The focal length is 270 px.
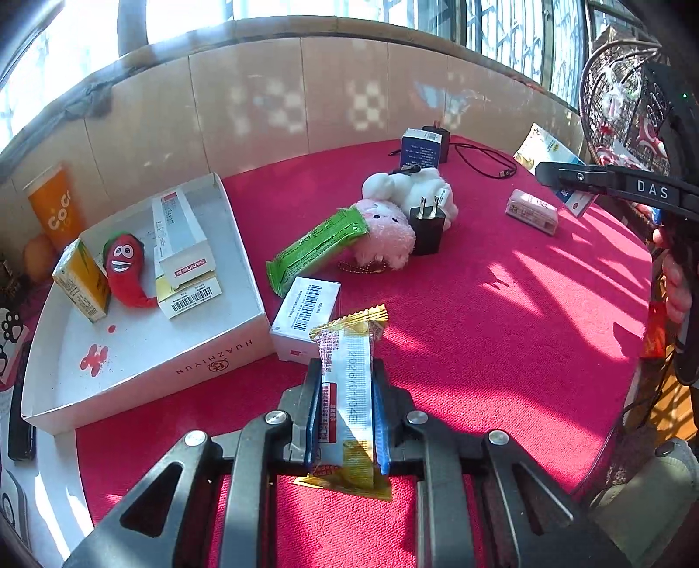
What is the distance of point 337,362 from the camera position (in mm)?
107

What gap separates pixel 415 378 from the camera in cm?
16.3

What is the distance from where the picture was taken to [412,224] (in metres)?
0.229

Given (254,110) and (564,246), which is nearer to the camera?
(564,246)

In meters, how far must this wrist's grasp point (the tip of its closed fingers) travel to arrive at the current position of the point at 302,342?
0.034

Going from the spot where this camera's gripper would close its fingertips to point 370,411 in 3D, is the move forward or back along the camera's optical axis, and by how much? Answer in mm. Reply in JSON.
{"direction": "back", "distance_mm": 36}

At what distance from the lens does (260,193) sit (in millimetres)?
356

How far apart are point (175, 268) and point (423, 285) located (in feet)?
0.659

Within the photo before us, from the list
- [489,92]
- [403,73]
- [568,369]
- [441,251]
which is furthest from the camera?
[489,92]

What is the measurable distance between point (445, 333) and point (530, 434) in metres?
0.098

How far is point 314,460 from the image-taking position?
0.073 metres

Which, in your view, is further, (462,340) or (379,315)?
(462,340)

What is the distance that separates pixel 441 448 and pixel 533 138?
20.9cm

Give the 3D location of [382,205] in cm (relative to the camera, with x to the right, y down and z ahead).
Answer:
(3.3, -8.2, 23.1)

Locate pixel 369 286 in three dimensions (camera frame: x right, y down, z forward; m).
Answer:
(0.019, -0.008, 0.221)

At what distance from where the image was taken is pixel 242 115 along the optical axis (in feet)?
1.195

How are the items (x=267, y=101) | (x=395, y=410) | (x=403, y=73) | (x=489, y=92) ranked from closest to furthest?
1. (x=395, y=410)
2. (x=267, y=101)
3. (x=403, y=73)
4. (x=489, y=92)

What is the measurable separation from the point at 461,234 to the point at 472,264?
0.050 metres

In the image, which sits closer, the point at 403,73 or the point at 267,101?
the point at 267,101

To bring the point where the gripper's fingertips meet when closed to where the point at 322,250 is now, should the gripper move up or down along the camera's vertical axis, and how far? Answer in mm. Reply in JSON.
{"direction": "up", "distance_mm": 71}

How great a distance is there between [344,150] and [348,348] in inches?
19.22

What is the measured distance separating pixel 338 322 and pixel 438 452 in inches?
2.91

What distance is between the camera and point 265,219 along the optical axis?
0.303 meters

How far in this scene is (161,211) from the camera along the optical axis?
0.752ft

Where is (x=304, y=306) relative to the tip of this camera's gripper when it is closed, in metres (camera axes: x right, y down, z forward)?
(-0.026, -0.028, 0.035)

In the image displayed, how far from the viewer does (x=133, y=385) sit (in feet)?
0.394

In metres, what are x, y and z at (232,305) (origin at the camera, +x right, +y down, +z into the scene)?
(-0.093, 0.007, 0.206)
